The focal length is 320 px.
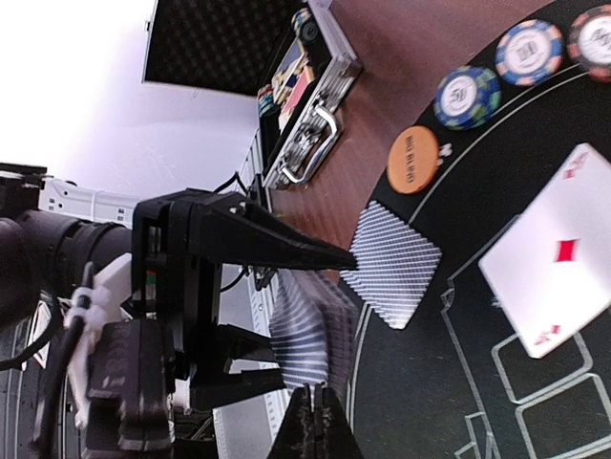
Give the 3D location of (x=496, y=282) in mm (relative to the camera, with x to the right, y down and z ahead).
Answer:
(97, 29, 148)

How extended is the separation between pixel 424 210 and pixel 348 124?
145mm

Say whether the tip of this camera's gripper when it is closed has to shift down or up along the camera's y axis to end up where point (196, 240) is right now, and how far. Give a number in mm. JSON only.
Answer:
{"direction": "up", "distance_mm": 49}

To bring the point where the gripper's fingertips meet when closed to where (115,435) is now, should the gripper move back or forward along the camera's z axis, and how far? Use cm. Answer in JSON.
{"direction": "back", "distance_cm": 3.8}

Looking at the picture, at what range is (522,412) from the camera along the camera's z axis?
0.12 meters

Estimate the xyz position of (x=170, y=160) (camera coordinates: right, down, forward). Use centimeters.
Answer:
(-29.4, -14.0, 62.9)

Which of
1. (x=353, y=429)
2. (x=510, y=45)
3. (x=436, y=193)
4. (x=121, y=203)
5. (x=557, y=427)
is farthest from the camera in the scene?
(x=121, y=203)

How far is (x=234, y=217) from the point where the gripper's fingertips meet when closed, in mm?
76

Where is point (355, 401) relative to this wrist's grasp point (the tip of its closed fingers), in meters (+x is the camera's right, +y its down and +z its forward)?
(0.036, 0.089, 0.147)

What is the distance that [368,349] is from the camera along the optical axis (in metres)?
0.24

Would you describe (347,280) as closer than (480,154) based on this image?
No

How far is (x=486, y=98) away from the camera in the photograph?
0.16 meters

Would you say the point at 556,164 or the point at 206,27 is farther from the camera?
the point at 206,27

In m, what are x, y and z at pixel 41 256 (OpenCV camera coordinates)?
(-0.144, 0.016, 0.131)

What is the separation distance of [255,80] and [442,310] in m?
0.48

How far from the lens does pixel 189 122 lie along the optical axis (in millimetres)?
574

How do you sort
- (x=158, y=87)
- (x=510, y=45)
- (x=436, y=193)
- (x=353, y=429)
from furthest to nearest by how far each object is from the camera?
(x=158, y=87)
(x=353, y=429)
(x=436, y=193)
(x=510, y=45)

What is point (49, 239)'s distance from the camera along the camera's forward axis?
0.14 metres

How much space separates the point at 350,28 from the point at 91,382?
0.40 meters

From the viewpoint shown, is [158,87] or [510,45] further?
[158,87]

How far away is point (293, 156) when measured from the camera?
381 mm

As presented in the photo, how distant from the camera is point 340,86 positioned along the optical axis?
31.3 cm

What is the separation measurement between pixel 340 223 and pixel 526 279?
0.19 m

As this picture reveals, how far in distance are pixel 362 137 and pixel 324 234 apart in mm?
105

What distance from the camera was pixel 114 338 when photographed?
81 mm

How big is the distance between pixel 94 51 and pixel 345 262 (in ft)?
1.83

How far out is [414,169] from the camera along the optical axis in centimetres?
21.2
